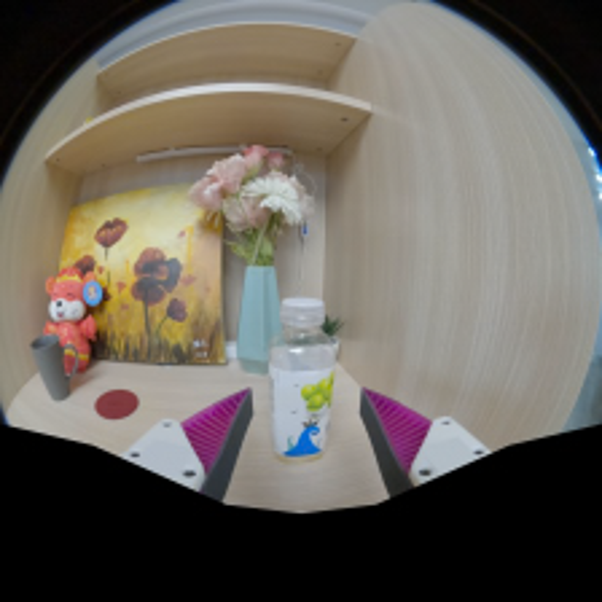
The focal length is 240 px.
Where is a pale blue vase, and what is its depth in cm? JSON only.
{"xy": [259, 305], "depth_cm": 40.6}
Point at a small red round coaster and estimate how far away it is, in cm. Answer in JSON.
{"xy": [116, 404], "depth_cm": 25.7}
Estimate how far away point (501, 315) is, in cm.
13.9
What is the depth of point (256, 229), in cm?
40.3
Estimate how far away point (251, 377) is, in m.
0.424
